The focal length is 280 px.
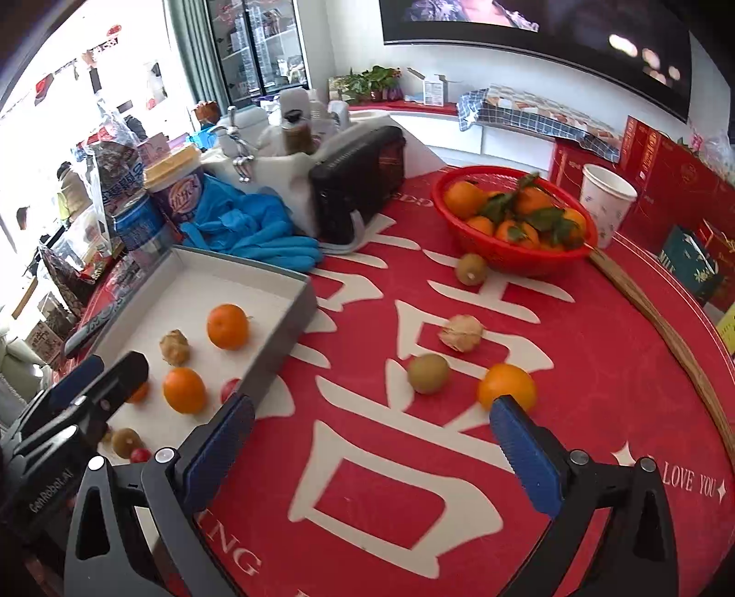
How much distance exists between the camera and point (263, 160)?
0.754 feet

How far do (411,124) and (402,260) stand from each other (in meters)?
1.493

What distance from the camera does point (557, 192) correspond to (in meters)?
0.245

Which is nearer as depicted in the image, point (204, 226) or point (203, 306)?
point (203, 306)

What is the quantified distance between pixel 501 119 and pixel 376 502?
1.487 m

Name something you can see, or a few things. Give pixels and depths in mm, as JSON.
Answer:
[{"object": "kiwi", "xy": [428, 373], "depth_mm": 166}, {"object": "loose orange", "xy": [506, 387], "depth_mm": 146}, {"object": "red tablecloth", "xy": [597, 367], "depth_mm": 168}]

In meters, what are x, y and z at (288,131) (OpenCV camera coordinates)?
(-0.072, -0.160, 0.204)

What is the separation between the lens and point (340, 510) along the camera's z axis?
0.136 metres

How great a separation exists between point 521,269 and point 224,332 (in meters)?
0.243

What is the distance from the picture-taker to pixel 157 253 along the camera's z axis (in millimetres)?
260

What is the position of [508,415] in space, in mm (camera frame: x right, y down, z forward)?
(51, 37, 91)

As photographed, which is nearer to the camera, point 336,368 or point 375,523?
point 375,523

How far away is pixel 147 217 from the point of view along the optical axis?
0.233 m

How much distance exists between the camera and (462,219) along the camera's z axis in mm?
236

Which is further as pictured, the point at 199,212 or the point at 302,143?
the point at 199,212

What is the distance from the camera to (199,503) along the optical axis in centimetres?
5.7

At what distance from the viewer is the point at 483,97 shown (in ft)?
3.333

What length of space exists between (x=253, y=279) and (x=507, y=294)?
22.6 cm
